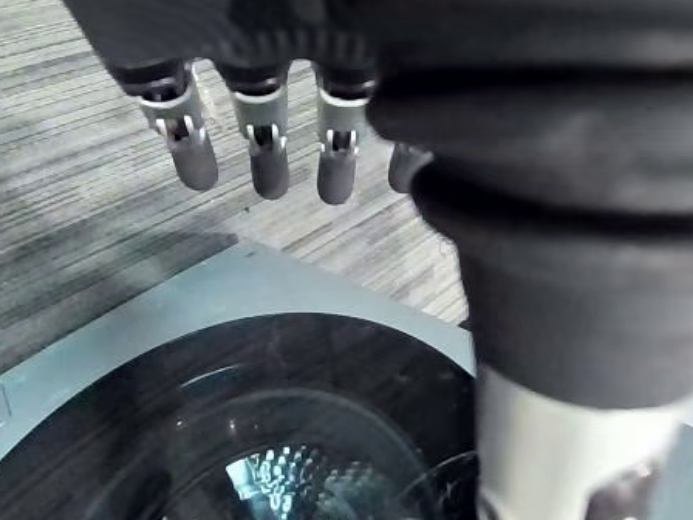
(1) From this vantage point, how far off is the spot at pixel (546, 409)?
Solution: 2.7 inches
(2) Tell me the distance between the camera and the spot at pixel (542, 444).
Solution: 2.8 inches
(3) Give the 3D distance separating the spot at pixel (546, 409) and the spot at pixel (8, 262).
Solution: 24.3 inches
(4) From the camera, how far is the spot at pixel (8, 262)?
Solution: 20.3 inches
